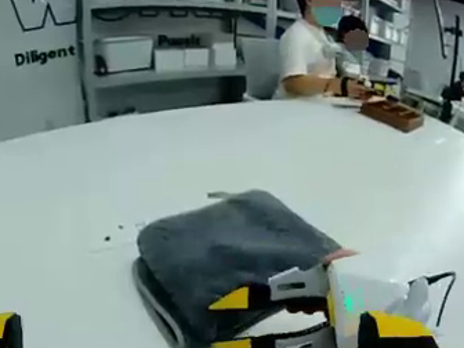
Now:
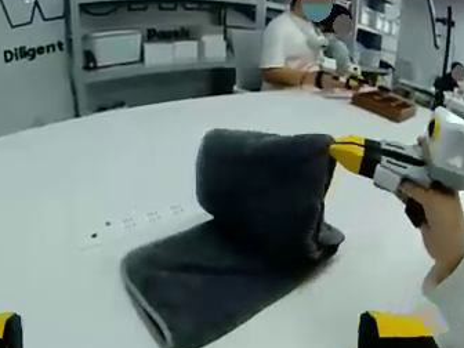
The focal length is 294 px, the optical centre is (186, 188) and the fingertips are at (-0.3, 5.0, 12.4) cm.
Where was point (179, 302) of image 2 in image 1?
[191, 304]
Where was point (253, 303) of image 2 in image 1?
[262, 306]
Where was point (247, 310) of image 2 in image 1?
[257, 312]
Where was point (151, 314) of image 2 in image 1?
[163, 315]
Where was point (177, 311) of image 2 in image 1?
[189, 313]
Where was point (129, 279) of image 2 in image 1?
[140, 281]
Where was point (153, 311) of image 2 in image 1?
[166, 312]
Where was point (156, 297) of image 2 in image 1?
[168, 299]
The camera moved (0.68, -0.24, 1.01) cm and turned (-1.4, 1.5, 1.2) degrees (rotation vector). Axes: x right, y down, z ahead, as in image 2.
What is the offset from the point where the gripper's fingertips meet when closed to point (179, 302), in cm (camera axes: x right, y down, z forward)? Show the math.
Match in image 1: (191, 304)
Lens distortion: small
Without the rotation = (191, 304) rotated by (1.4, -1.5, -1.2) degrees = (186, 296)
Parallax in x = 186 − 179 = 7 px, too small to triangulate
Estimated depth ≈ 31.9 cm
Right of the camera ≈ -0.8 cm
Down from the camera ≈ 13.0 cm
Offset = (right, down, depth) − fingertips = (-0.8, 13.0, 31.9) − (-0.3, 5.0, 12.4) = (-0.5, 8.0, 19.5) cm
Is that point where the fingertips would close? no
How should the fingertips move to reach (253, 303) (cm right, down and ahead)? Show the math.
Match in image 1: (262, 306)
Lens distortion: too large to triangulate
Estimated depth ≈ 31.9 cm
Right of the camera ≈ 7.8 cm
Down from the camera ≈ 13.4 cm
Offset = (right, down, depth) − fingertips = (7.8, 13.4, 31.9) − (-0.3, 5.0, 12.4) = (8.1, 8.4, 19.5) cm
Is that point where the fingertips would close? no
